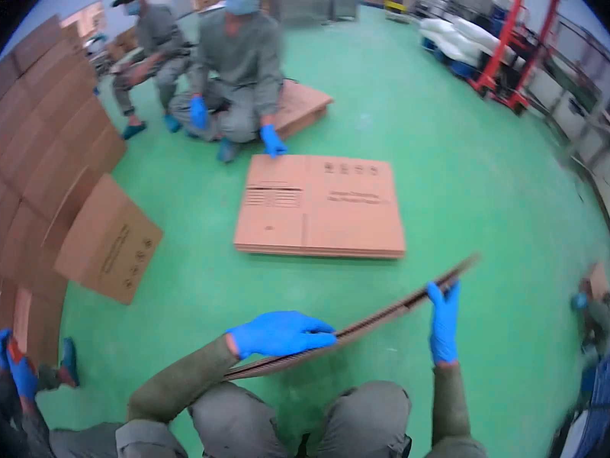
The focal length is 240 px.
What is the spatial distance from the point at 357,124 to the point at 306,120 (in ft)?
0.943

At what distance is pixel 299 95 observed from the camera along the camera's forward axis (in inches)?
43.75

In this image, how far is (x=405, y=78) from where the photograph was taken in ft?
3.951

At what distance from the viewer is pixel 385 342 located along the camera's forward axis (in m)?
0.731

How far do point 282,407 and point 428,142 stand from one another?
1597 millimetres

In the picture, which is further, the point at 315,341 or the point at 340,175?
the point at 340,175

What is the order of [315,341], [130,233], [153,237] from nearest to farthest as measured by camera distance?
1. [315,341]
2. [130,233]
3. [153,237]

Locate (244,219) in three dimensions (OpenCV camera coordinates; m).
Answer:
(-0.217, -0.034, 0.820)

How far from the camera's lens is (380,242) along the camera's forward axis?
2.617ft

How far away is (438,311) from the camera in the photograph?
0.362 metres

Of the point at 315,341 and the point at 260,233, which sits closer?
the point at 315,341

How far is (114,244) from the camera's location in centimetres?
61.8

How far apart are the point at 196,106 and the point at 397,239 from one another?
1105mm

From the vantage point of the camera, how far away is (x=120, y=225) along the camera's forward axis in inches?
25.03

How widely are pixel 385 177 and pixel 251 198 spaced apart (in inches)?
21.75

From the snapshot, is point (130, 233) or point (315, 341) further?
point (130, 233)

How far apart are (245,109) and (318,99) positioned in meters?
0.430

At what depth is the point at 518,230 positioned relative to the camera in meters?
1.241

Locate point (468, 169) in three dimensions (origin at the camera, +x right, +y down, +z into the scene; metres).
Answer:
(1.169, -0.443, 1.355)

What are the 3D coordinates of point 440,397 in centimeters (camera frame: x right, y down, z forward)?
(26.7, 33.1, 31.5)

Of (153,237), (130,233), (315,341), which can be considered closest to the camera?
(315,341)

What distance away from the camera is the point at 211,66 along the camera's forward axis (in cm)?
85.6

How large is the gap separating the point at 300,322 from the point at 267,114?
833mm
